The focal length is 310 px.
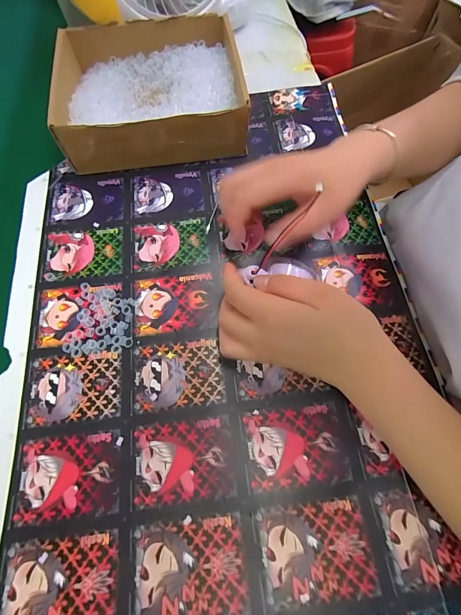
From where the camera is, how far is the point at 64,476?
10.62 inches

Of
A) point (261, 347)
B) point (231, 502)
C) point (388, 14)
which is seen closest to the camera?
point (261, 347)

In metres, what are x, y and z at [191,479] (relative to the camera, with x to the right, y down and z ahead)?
(-0.033, 0.132, 0.272)

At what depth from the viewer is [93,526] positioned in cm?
26.2

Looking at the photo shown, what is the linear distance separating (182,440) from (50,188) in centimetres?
30.3

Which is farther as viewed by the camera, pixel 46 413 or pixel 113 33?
pixel 113 33

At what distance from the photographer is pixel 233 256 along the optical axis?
1.065 ft

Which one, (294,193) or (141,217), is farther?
(141,217)

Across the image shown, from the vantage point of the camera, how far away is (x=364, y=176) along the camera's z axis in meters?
0.263

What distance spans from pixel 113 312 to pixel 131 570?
0.195 metres

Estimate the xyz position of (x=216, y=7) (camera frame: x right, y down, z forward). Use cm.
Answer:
(-2.0, -43.1, 38.7)

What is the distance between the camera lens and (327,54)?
866mm

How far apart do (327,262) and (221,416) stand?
0.181 m

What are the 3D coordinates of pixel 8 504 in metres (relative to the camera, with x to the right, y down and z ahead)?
(-0.175, 0.149, 0.264)

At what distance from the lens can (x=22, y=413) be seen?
0.281 meters

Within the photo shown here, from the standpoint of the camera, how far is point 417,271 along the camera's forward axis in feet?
0.909

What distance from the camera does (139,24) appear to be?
33.1cm

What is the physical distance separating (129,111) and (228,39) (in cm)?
15.3

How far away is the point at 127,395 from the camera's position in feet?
0.943

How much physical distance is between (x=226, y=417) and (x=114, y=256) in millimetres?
194

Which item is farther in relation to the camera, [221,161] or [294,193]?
[221,161]

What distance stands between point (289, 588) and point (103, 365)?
21.6cm

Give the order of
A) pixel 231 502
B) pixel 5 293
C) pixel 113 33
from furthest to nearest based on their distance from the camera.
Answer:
pixel 5 293 > pixel 113 33 > pixel 231 502
